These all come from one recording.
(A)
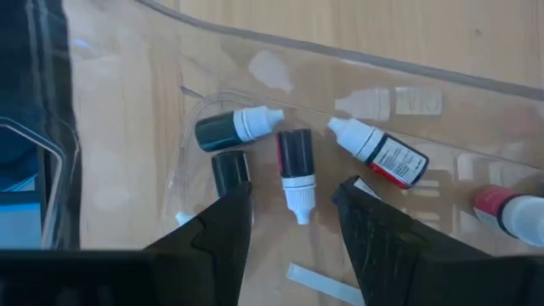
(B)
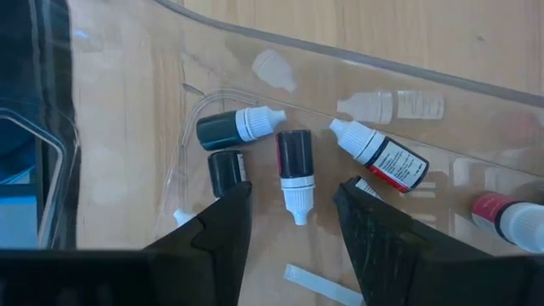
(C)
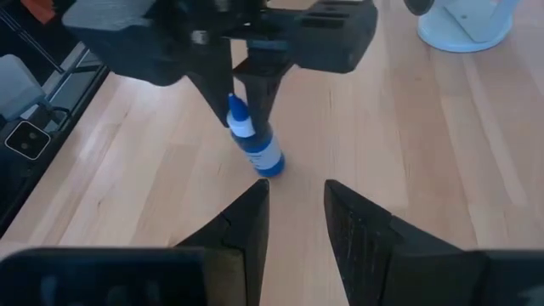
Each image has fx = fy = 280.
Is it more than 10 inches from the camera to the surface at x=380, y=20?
yes
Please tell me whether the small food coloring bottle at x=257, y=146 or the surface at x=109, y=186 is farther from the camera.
the surface at x=109, y=186
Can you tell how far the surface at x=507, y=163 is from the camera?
10.0 inches
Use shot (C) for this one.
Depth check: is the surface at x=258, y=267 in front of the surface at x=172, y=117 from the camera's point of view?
yes
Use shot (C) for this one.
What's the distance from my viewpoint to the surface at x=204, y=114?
14.9 inches
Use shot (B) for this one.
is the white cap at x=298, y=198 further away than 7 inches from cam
no
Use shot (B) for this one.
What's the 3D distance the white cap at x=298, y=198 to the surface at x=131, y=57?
5.6 inches
